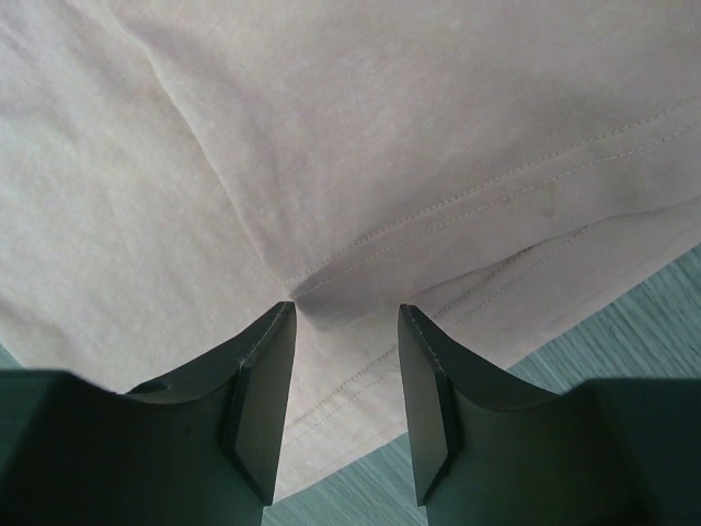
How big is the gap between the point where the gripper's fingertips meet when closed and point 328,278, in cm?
1.5

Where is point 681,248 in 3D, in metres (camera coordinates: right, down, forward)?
(0.105, -0.005, 0.135)

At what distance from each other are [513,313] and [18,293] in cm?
21.0

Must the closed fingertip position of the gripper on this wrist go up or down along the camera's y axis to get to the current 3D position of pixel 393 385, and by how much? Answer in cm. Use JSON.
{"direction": "down", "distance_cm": 3.1}

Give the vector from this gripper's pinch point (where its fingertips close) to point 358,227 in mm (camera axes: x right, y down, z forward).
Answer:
(5, -30, 1)

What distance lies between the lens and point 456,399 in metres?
0.070

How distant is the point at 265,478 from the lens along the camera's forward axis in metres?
0.102

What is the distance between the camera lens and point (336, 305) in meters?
0.160

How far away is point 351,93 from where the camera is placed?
0.443ft

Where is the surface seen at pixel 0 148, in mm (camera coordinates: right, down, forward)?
(-136, -44, 165)

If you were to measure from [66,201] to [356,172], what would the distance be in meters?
0.117

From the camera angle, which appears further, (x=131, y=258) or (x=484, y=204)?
(x=131, y=258)

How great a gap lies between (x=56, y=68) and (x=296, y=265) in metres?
0.109

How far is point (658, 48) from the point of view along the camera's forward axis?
118 mm

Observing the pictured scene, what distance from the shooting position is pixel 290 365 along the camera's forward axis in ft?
0.455

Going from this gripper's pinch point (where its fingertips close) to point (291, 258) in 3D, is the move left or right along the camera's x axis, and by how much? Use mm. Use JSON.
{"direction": "left", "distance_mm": 19}

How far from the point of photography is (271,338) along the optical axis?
0.107 meters

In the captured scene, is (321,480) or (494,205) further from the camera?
(321,480)

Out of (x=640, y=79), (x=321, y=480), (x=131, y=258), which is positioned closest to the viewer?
(x=640, y=79)

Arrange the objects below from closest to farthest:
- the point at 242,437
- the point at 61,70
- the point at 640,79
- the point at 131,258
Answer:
the point at 242,437 → the point at 640,79 → the point at 61,70 → the point at 131,258

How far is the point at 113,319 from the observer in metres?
0.185

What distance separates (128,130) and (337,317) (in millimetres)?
102

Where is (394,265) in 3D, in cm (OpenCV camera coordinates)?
(1.5, 0.1, 15.3)

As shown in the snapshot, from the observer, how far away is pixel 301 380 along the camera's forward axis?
0.179m

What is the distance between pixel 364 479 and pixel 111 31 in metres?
0.202

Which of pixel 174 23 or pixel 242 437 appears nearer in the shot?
pixel 242 437

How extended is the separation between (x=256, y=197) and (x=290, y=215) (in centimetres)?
1.3
